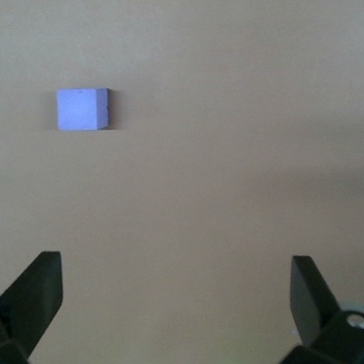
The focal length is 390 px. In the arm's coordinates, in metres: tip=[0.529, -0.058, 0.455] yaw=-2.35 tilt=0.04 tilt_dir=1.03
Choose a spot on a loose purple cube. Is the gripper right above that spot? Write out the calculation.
Loose purple cube: pixel (84, 108)
Spot straight below the gripper: (207, 139)
Offset right in the picture ~ -0.177 m
Offset up in the picture ~ 0.054 m
Picture right, in the arm's axes = (cos(yaw), sin(yaw)) = (cos(-2.35), sin(-2.35)) = (-0.703, -0.711)
Picture up, in the arm's axes = (-sin(yaw), cos(yaw)) = (0.711, -0.703)
Move = offset right * picture right + offset up * picture up = -0.177 * (-0.703, -0.711) + 0.054 * (0.711, -0.703) = (0.163, 0.088) m
Target = tip + move = (0.529, -0.058) + (0.163, 0.088) = (0.692, 0.030) m
Distance to move = sqrt(0.163**2 + 0.088**2) = 0.185 m
Lined up (within 0.02 m)? 0.185 >= 0.02, so no
